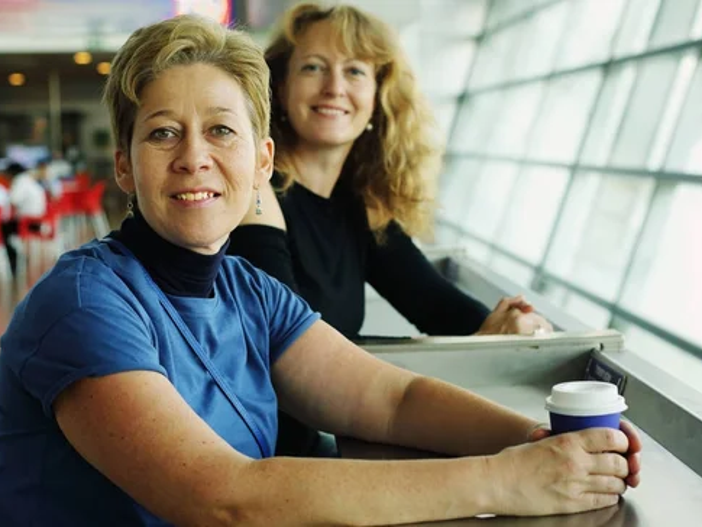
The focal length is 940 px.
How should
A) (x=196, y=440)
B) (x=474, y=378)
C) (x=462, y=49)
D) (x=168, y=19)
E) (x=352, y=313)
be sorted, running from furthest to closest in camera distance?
(x=462, y=49) > (x=352, y=313) > (x=474, y=378) > (x=168, y=19) > (x=196, y=440)

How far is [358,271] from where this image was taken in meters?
2.34

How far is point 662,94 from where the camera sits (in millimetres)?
5153

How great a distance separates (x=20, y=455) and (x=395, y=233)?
1407mm

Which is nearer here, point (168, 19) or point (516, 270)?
point (168, 19)

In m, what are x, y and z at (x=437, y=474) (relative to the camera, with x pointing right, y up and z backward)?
(0.10, -0.25, -1.11)

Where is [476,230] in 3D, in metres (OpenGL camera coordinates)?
(1.10, 0.29, -8.23)

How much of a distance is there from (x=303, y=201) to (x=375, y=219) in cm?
26

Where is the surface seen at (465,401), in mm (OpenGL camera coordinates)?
(174, -211, -1434)

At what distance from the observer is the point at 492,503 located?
43.5 inches

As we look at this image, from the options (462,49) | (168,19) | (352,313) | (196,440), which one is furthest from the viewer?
(462,49)

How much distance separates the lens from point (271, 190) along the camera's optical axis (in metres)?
2.10

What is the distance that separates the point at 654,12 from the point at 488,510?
4751 millimetres

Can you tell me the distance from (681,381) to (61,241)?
10.4m

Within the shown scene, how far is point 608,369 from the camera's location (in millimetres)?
1747

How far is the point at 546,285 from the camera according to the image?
610cm

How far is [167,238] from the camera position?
133 cm

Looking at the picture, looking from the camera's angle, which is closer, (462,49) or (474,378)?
(474,378)

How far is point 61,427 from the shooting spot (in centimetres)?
114

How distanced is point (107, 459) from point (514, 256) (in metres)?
6.00

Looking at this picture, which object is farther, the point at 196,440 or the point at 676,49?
the point at 676,49

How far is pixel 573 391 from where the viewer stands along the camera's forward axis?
1.13m

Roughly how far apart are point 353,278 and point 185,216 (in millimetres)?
1016
